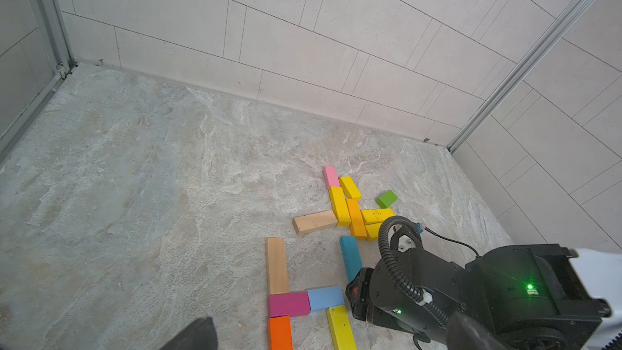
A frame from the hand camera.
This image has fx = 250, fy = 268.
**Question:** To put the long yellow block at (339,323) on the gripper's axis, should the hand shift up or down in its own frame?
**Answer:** down

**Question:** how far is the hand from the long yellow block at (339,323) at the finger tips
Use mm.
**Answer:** 312 millimetres

